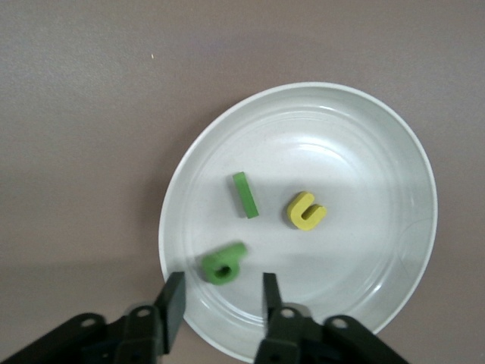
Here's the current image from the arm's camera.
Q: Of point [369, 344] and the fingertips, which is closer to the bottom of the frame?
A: point [369, 344]
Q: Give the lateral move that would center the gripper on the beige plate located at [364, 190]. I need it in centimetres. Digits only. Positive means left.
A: -10.2
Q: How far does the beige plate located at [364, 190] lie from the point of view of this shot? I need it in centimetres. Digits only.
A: 22.1
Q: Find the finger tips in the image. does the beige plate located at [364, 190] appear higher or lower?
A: higher
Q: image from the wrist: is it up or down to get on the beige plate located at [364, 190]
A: up
